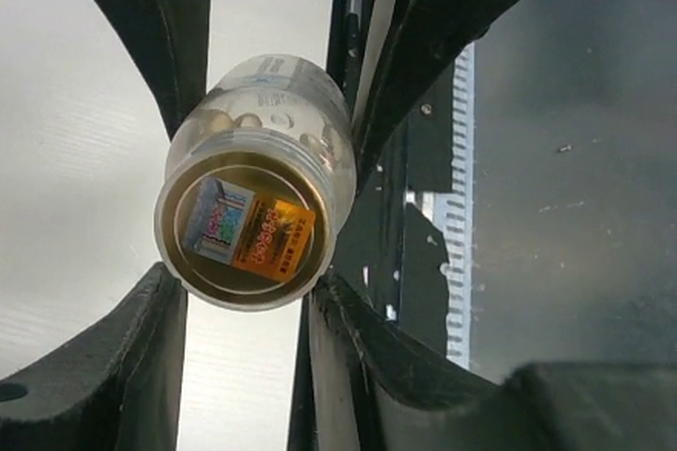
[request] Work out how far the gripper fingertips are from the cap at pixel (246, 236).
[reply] Estimated at 21mm.
